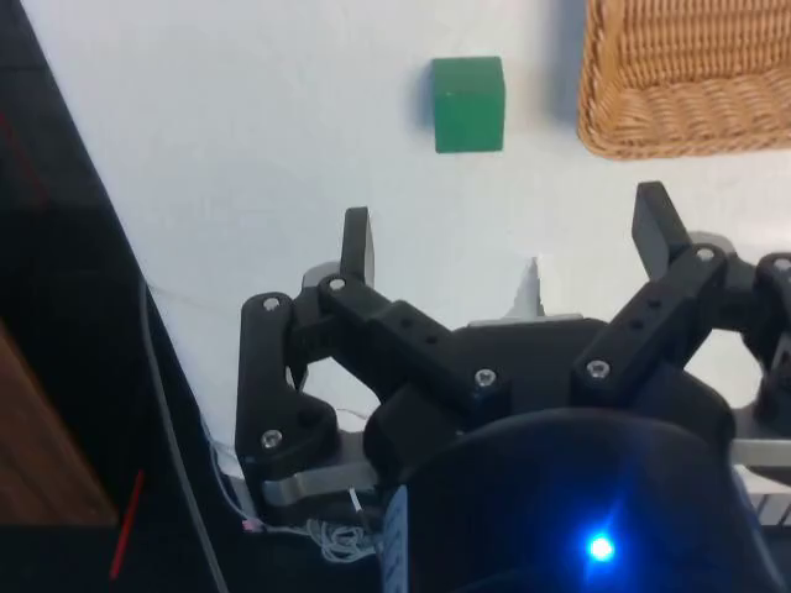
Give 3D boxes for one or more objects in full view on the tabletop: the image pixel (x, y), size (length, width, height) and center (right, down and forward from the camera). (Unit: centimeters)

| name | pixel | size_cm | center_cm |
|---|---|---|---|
| green cube | [469, 93] | [5.0, 4.9, 4.7] | [5.3, -14.3, 55.5] |

